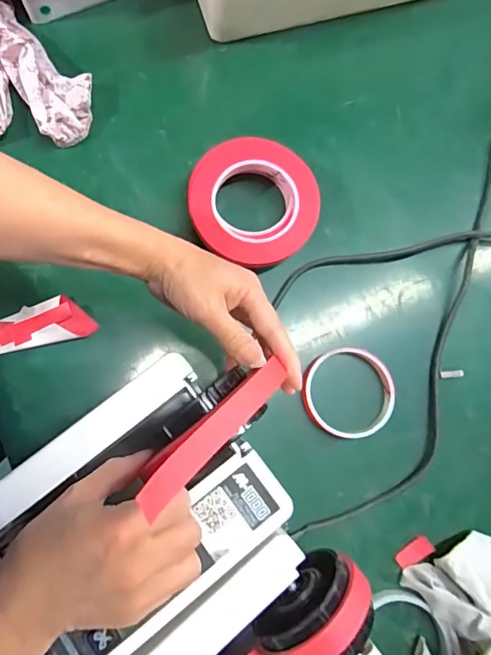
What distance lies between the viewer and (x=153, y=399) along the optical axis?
329 mm

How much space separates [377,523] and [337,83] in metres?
0.451

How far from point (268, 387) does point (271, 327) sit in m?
0.045

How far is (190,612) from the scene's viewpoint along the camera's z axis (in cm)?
31.3

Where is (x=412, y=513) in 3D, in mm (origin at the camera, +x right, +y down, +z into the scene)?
(149, 167, 476)

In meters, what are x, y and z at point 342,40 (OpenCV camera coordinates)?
(0.106, -0.325, 0.538)

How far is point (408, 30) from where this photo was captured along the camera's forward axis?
1.790 feet

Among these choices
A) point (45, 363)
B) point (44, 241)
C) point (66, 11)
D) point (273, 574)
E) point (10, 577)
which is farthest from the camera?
point (66, 11)

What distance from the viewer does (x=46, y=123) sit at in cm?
44.9

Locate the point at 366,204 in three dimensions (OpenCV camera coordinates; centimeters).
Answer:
(12.3, -13.1, 51.7)

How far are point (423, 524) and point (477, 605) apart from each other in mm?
68

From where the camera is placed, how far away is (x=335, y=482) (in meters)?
0.476

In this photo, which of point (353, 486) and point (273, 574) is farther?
point (353, 486)

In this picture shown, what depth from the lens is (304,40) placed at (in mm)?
536

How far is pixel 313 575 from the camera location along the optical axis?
343 millimetres

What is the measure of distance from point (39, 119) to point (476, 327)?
18.95 inches

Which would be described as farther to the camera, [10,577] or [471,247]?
[471,247]

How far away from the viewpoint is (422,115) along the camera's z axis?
1.759ft

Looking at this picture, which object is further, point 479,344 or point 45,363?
point 479,344

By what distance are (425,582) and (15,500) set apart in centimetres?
35.8

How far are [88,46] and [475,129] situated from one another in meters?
0.437

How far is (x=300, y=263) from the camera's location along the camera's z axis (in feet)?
1.643

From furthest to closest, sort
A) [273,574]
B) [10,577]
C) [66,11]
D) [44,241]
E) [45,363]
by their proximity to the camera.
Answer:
[66,11] > [45,363] > [273,574] > [44,241] > [10,577]
